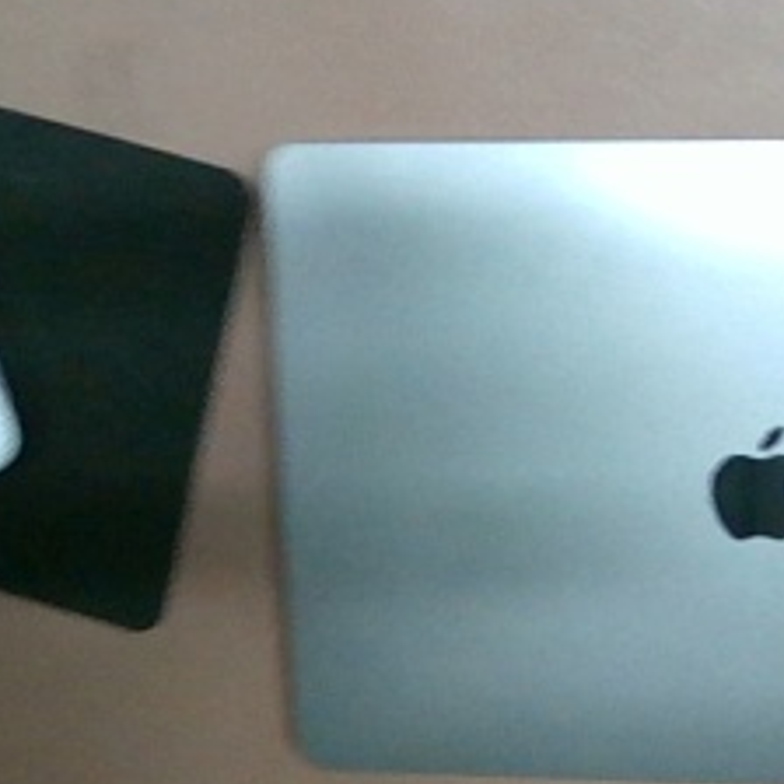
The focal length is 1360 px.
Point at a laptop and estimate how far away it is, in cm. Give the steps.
Pixel: (782, 463)
Opposite edges: (775, 141), (775, 782)
Apparent span = 782 - 141 = 641 px
Real span: about 21.0 cm
Depth = focal length * real span / apparent span = 1360 * 21.0 / 641 = 44.6 cm
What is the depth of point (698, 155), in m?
0.408
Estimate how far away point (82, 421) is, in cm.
45.0
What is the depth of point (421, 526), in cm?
44.2
